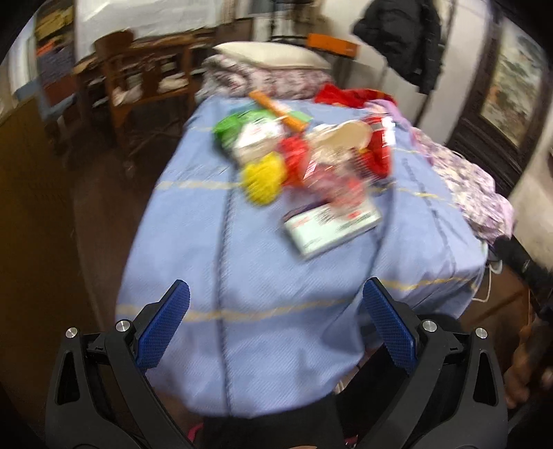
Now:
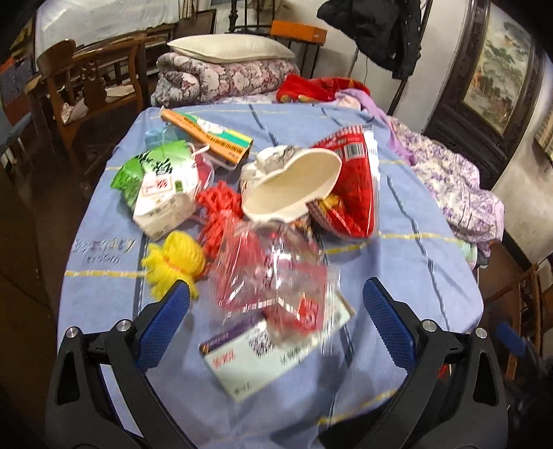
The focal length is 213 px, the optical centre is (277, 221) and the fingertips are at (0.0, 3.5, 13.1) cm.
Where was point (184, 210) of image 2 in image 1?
[269, 150]
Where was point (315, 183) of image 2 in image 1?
[354, 142]
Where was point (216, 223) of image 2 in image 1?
[293, 156]
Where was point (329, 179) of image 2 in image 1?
[362, 139]
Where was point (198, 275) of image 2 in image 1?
[283, 183]
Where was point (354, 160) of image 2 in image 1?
[378, 131]
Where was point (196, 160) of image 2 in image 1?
[278, 122]
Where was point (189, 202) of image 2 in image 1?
[273, 144]
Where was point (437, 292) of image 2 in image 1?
[442, 232]
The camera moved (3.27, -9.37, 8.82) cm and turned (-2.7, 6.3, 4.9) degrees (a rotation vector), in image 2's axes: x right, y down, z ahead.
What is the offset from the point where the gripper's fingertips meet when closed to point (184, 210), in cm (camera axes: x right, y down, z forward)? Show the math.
In image 1: (269, 150)
Lens distortion: too large to triangulate
Depth ~ 17.0 cm
Right of the camera ~ -7.9 cm
Down from the camera ~ -0.9 cm
Offset = (right, down, depth) - fingertips = (-7.9, -0.9, 17.0) - (0.0, 3.5, 13.1) = (-7.9, -4.4, 3.9) cm
Would the fingertips close on that exact spot? no
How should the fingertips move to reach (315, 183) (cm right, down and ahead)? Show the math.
In image 1: (354, 142)
Lens distortion: too large to triangulate
Depth ~ 17.6 cm
Right of the camera = (x - centre x) * depth / focal length = (315 - 277) * 17.6 / 213 = 3.1 cm
Down from the camera = (y - centre y) * depth / focal length = (183 - 221) * 17.6 / 213 = -3.1 cm
Offset = (right, down, depth) - fingertips = (3.1, -3.1, 17.6) - (0.0, 3.5, 13.1) = (3.1, -6.6, 4.5) cm
Would the fingertips close on that exact spot? no
